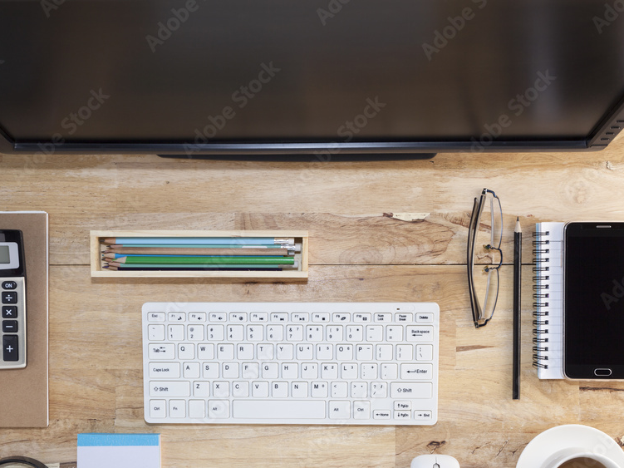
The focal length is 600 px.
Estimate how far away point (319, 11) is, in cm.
40.7
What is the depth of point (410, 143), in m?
0.543
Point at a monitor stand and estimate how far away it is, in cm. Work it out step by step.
Position in the image: (302, 157)
Opposite edges: (158, 155), (434, 155)
Apparent span = 434 - 158 = 276 px
True span ~ 27.1 cm
Distance = focal length * true span / apparent span = 600 * 27.1 / 276 = 58.9 cm
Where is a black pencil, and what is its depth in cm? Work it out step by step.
Position in the image: (516, 307)
Opposite edges: (514, 400), (518, 219)
Apparent span = sqrt((518 - 514)**2 + (400 - 219)**2) = 181 px
True span ~ 17.5 cm
Distance = focal length * true span / apparent span = 600 * 17.5 / 181 = 58.0 cm
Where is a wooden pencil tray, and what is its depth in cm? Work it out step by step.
Position in the image: (200, 273)
Opposite edges: (92, 256), (307, 259)
Apparent span = sqrt((307 - 92)**2 + (259 - 256)**2) = 215 px
True span ~ 20.4 cm
Distance = focal length * true span / apparent span = 600 * 20.4 / 215 = 56.9 cm
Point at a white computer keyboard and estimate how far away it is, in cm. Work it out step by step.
Position in the image: (290, 362)
Opposite edges: (145, 362), (437, 362)
Apparent span = 437 - 145 = 292 px
True span ~ 28.5 cm
Distance = focal length * true span / apparent span = 600 * 28.5 / 292 = 58.6 cm
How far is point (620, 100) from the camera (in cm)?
49.2
